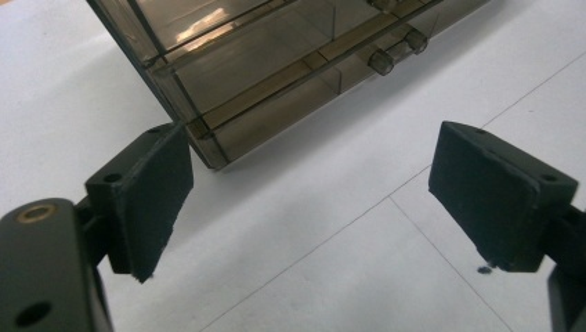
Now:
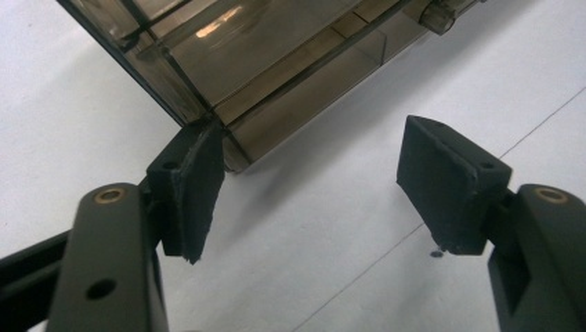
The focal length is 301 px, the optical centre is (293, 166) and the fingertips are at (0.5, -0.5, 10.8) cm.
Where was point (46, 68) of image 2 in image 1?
[56, 71]
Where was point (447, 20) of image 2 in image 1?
[387, 65]
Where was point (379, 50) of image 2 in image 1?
[336, 83]
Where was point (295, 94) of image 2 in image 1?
[267, 111]
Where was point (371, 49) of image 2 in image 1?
[331, 80]
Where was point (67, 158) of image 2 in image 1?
[70, 149]
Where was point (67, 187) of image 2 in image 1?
[69, 173]
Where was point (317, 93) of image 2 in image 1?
[286, 111]
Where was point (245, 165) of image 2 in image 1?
[224, 164]
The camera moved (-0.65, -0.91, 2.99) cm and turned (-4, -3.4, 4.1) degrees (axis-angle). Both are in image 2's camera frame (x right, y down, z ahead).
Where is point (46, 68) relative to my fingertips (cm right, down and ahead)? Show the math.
In image 1: (56, 71)
Lens distortion: small
Corrected for the turn = (56, 71) rotated by (4, 3.4, -4.1) degrees = (72, 69)
Shift in x = 72 − 46 = 26 px
Pixels from centre = 72 − 293 = -221 px
Depth = (focal length × move right − pixels from centre × move ahead) ÷ shift = (301 × (-0.65) − (-221) × 2.99) ÷ 26 = (-195.65 − (-660.79)) ÷ 26 = 465.14 ÷ 26 = 17.9 cm
Right of the camera = (x − centre x) × depth ÷ focal length = (46 − 293) × 17.9 ÷ 301 = -14.7 cm
Down from the camera = (y − centre y) × depth ÷ focal length = (68 − 166) × 17.9 ÷ 301 = -5.8 cm
Offset = (right, down, depth) − fingertips = (-14.7, -5.8, 17.9) − (0.5, -0.5, 10.8) = (-15.2, -5.3, 7.1) cm
Would closing now pinch that exact spot? no
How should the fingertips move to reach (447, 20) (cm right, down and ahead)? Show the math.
In image 1: (387, 65)
Lens distortion: small
Corrected for the turn = (387, 65) rotated by (4, 3.4, -4.1) degrees = (401, 31)
Shift in x = 401 − 447 = -46 px
Pixels from centre = 401 − 293 = 108 px
Depth = (focal length × move right − pixels from centre × move ahead) ÷ shift = (301 × (-0.65) − 108 × 2.99) ÷ (-46) = (-195.65 − 322.92) ÷ (-46) = -518.57 ÷ (-46) = 11.3 cm
Right of the camera = (x − centre x) × depth ÷ focal length = (447 − 293) × 11.3 ÷ 301 = 5.8 cm
Down from the camera = (y − centre y) × depth ÷ focal length = (20 − 166) × 11.3 ÷ 301 = -5.5 cm
Offset = (right, down, depth) − fingertips = (5.8, -5.5, 11.3) − (0.5, -0.5, 10.8) = (5.3, -5.0, 0.5) cm
Would closing now pinch that exact spot? no
